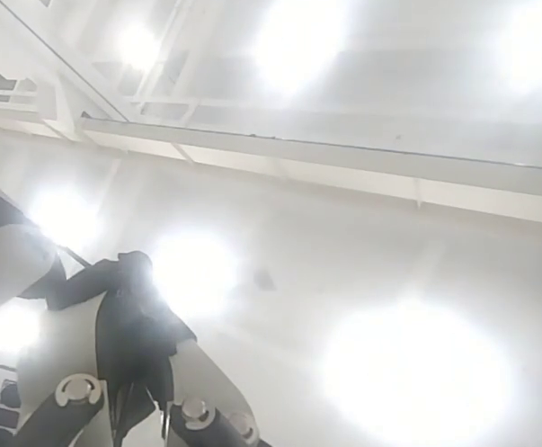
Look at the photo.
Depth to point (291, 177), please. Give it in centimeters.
496.9 centimeters.
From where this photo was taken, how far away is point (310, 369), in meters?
4.644 meters.
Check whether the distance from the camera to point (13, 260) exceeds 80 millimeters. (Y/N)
Y.
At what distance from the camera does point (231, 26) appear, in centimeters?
528.0 centimeters.
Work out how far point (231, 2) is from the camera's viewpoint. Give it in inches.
209.9 inches.
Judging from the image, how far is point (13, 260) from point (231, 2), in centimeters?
579.8 centimeters.
